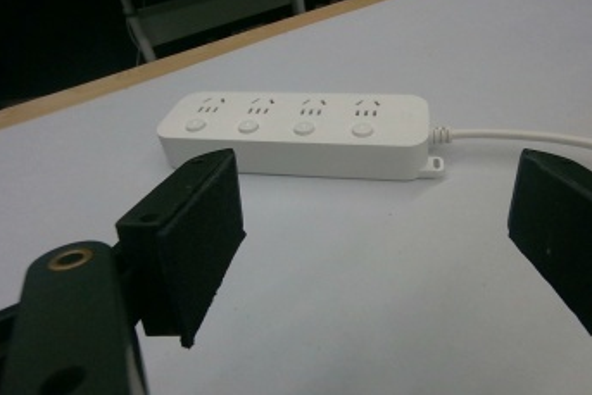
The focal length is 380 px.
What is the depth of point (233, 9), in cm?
179.7
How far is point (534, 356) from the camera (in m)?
0.170
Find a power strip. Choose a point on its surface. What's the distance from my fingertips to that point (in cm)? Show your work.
Where the fingertips would meet: at (384, 209), depth ≈ 11.2 cm
Power strip: at (339, 135), depth ≈ 26.0 cm
Forward = object depth - fingertip depth = 26.0 - 11.2 = 14.8 cm
Right of the fingertips ≈ -1.7 cm
Down from the fingertips ≈ -4.3 cm
Distance = √(forward² + right² + down²) = √(14.8² + (-1.7)² + (-4.3)²) = 15.5 cm
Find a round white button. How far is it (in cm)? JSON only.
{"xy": [302, 128], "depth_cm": 26.6}
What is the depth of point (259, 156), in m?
0.269
